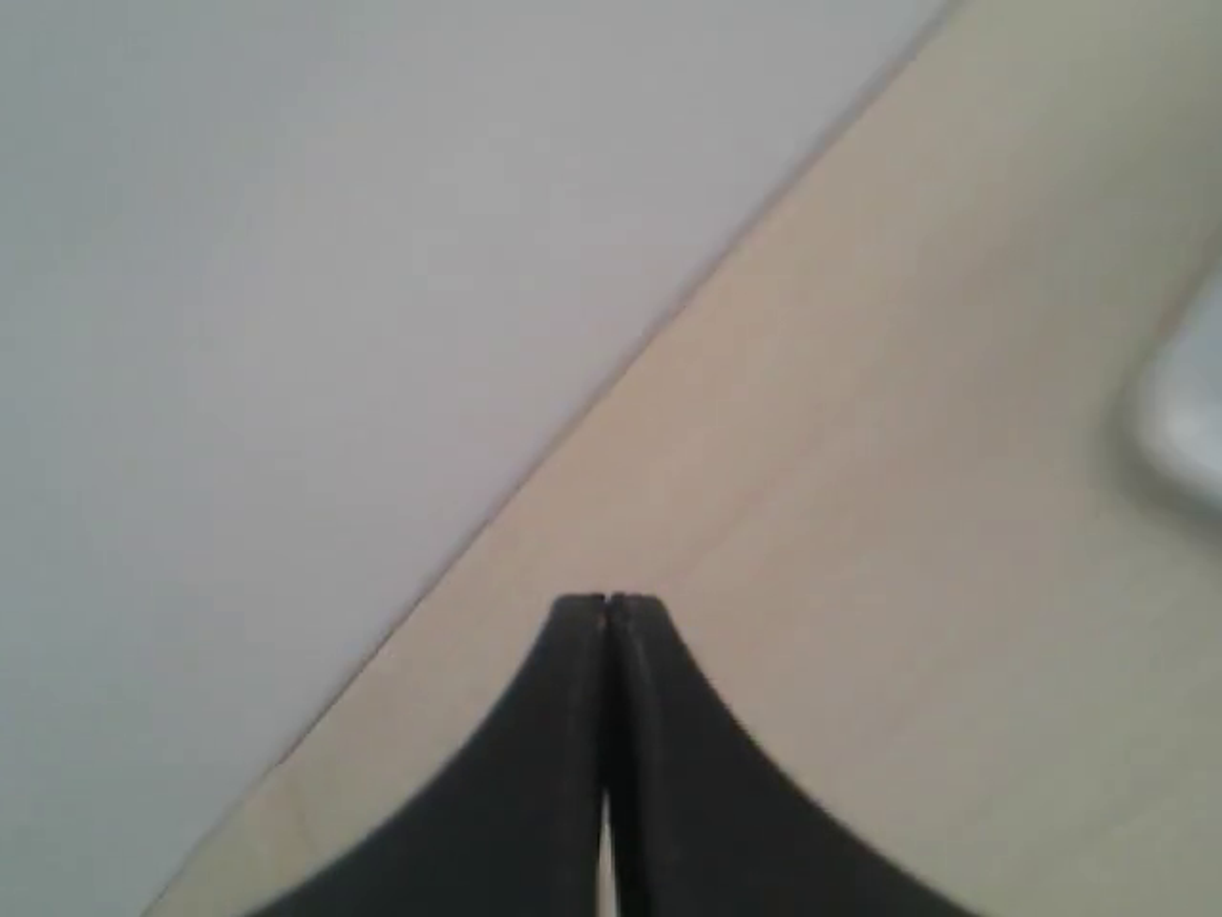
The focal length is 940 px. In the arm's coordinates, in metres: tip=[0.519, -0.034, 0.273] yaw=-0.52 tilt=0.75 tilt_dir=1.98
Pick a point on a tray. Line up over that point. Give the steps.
Tray: at (1184, 409)
Spot straight below the gripper: (1081, 541)
Gap right in the image ≈ 0.035 m
Gap up in the image ≈ 0.049 m
Image right, in the arm's axes = (cos(yaw), sin(yaw)) = (cos(-0.52), sin(-0.52)) = (0.868, -0.497)
Image up, in the arm's axes = (-sin(yaw), cos(yaw)) = (0.497, 0.868)
Move = gap right · image right + gap up · image up = 0.035 · (0.868, -0.497) + 0.049 · (0.497, 0.868) = (0.055, 0.025) m
New position = tip + move = (0.519, -0.034) + (0.055, 0.025) = (0.574, -0.009) m
Distance to move = √(0.055² + 0.025²) = 0.060 m
Lined up already (within 0.02 m)? 0.060 ≥ 0.02, so no
